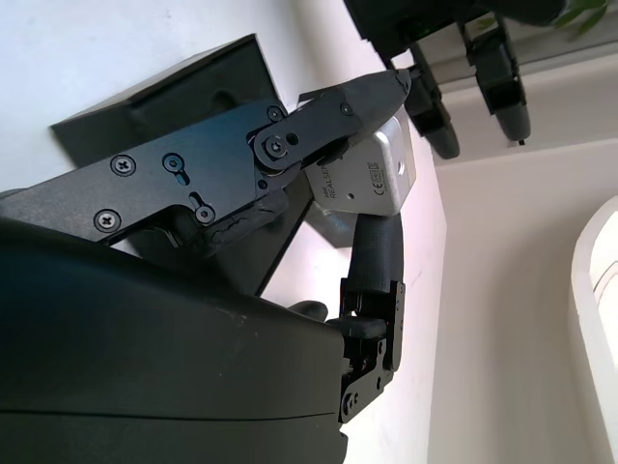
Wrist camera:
I want to know how far point column 424, row 78 is from the camera. Don't use digits. Twenty-eight centimetres.
Measure how far point column 303, row 43 and point column 209, row 391 are from each other. Don't use digits. Thirty-two centimetres.
Where along the depth axis is point column 220, row 22, counting from the camera? Don't use digits. Twenty-two centimetres.
For point column 438, row 440 and point column 209, row 391, which is farther from the camera? Point column 438, row 440.
Roughly how far is point column 220, row 22 from point column 438, row 440 in the actual scene? Don't use digits. Sixty-two centimetres.
Depth reading at point column 12, row 115? Don't use digits. Twelve centimetres.
What distance separates point column 435, row 129 from the camera? Don't use digits. Thirty centimetres.
Taking 64 centimetres as the threshold, is point column 303, row 43 beyond it from the camera? Reply YES or NO. NO.
